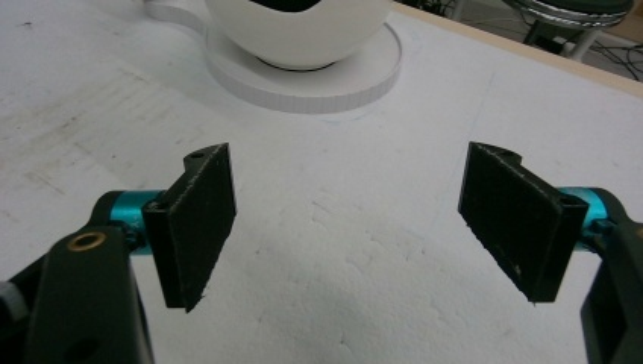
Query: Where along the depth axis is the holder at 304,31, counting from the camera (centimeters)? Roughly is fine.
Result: About 20 cm from the camera.
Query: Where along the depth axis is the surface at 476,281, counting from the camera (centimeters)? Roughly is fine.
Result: About 17 cm from the camera.
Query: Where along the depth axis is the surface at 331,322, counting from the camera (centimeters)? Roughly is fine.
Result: About 15 cm from the camera.
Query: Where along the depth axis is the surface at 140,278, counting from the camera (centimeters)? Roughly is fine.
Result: About 15 cm from the camera.
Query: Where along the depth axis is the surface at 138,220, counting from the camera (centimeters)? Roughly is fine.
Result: About 8 cm from the camera.
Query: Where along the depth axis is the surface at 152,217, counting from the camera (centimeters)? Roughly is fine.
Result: About 7 cm from the camera.
